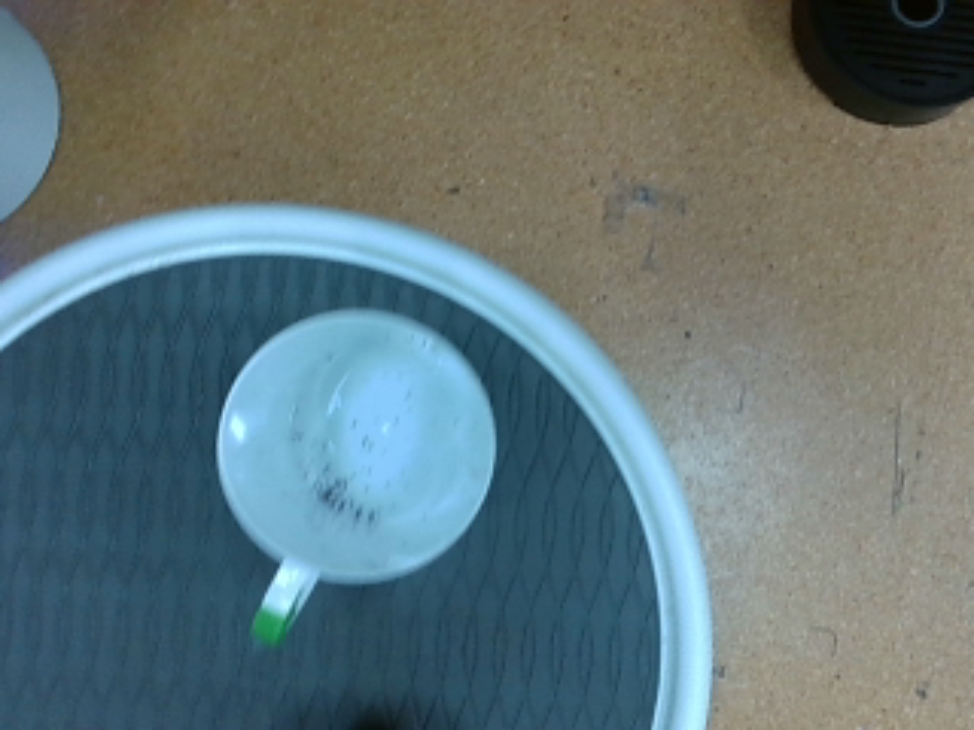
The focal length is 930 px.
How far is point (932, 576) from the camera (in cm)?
50.1
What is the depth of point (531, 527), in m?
0.33
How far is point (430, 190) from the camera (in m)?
0.51
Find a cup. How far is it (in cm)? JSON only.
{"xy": [357, 436], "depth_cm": 31.2}
